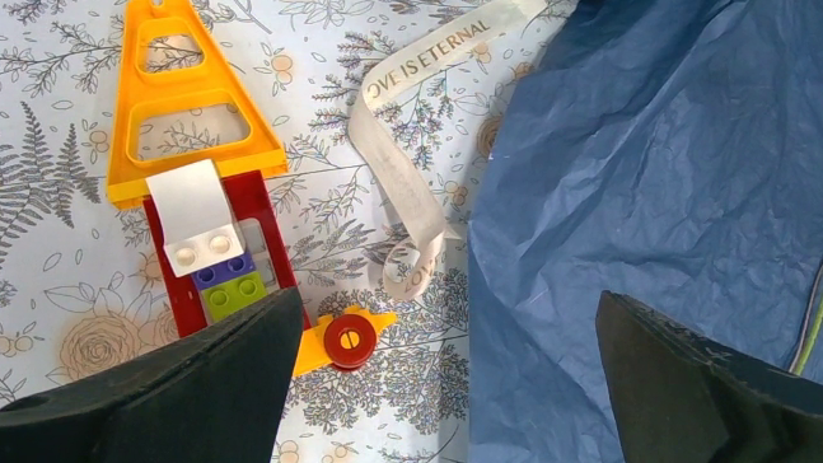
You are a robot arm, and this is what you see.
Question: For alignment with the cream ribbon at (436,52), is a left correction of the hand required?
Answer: yes

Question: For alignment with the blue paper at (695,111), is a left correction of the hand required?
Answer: no

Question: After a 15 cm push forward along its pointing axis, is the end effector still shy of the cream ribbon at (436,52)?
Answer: yes

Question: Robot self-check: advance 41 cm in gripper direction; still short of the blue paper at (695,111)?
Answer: no

